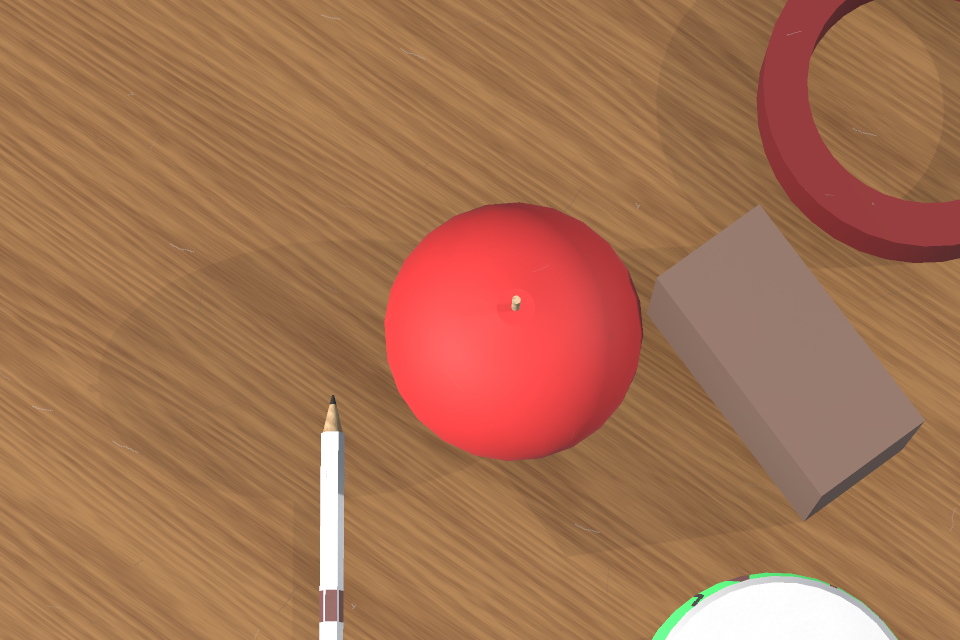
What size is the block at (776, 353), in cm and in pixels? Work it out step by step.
Actual size ≈ 8.7 cm
Edge pixels: (697, 249), (867, 474)
Size in the image = √((867 - 697)² + (474 - 249)²) = 282 px
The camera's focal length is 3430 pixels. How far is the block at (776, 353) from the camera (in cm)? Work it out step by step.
Distance from the camera = focal length × actual size / size in the image = 3430 × 8.7 / 282 = 105.8 cm
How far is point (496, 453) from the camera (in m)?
1.041
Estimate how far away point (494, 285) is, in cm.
102.0
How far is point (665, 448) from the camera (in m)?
1.084
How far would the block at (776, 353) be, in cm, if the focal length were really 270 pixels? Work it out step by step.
Distance from the camera = focal length × actual size / size in the image = 270 × 8.7 / 282 = 8.3 cm
